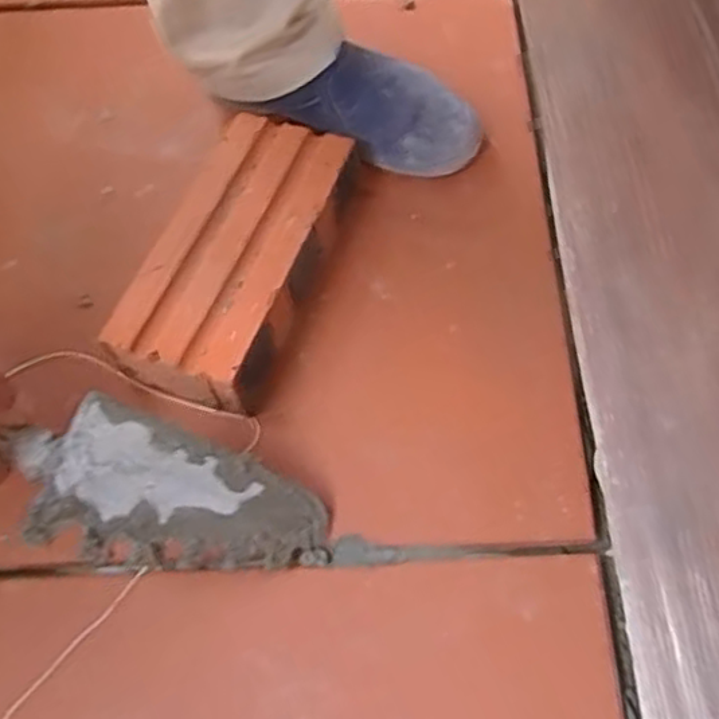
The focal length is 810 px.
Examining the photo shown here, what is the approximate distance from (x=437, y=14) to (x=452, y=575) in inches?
19.40

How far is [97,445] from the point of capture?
42.6 centimetres

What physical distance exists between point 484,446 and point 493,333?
0.266 feet

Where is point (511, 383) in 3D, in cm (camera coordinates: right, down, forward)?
(10.0, 1.6, 52.7)

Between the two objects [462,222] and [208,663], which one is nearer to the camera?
[208,663]

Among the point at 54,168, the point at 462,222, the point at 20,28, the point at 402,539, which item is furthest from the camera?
the point at 20,28

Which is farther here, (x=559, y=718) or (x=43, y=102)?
(x=43, y=102)

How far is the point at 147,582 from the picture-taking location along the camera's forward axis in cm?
48.2

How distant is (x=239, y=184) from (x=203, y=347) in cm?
13.3

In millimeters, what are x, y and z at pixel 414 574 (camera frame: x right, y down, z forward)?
(33, 125, 477)

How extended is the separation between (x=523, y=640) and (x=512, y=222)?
28.6 cm

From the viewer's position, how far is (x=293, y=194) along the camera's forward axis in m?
0.546

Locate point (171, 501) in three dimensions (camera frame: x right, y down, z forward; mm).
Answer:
(-100, 76, 444)

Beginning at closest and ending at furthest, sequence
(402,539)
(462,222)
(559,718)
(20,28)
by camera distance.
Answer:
(559,718)
(402,539)
(462,222)
(20,28)

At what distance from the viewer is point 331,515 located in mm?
496

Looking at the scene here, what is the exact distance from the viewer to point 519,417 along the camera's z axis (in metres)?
0.517

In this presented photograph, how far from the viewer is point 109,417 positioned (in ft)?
1.407

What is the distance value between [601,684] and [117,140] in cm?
53.2

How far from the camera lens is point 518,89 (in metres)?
0.651

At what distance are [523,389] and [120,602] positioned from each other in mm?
275

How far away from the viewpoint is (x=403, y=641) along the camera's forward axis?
18.13 inches

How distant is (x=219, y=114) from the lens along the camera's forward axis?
26.52 inches

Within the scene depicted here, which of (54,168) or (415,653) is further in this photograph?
(54,168)
